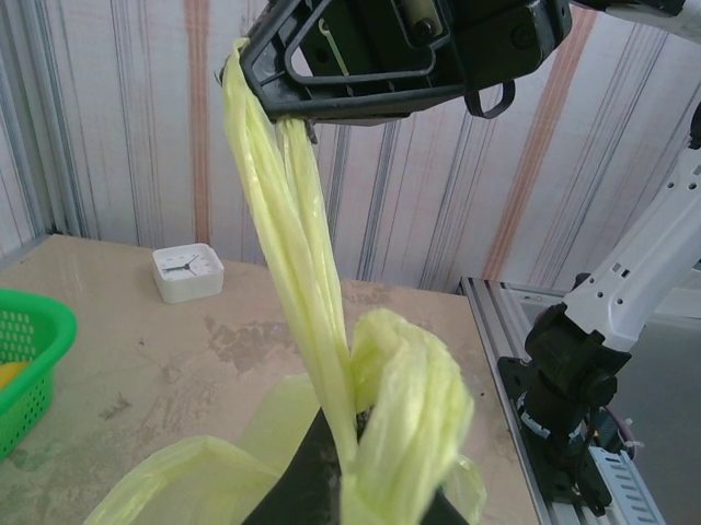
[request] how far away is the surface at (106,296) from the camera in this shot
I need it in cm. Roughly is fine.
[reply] 59 cm
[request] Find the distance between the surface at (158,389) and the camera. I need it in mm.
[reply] 469 mm
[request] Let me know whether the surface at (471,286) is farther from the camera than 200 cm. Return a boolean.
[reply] False
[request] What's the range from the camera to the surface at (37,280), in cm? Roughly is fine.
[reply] 60 cm
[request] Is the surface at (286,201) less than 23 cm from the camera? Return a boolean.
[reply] True
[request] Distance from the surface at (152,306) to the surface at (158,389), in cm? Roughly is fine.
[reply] 16 cm
